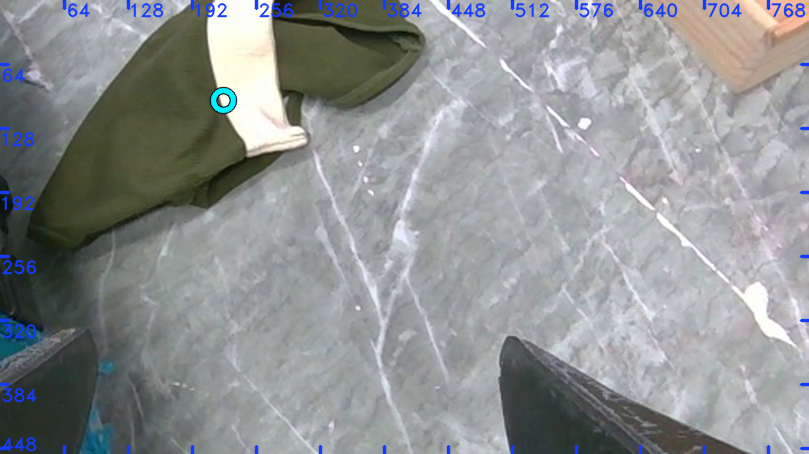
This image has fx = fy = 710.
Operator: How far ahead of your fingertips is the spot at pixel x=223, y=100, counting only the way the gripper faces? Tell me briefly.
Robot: The spot at pixel x=223, y=100: 24.0 centimeters.
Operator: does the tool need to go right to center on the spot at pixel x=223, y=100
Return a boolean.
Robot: False
